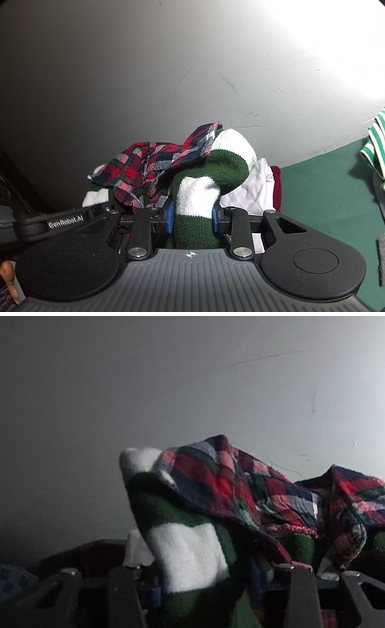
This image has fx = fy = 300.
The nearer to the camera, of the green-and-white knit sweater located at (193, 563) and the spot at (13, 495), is the green-and-white knit sweater located at (193, 563).
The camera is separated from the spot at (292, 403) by 34cm.
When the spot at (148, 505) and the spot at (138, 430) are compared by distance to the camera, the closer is the spot at (148, 505).
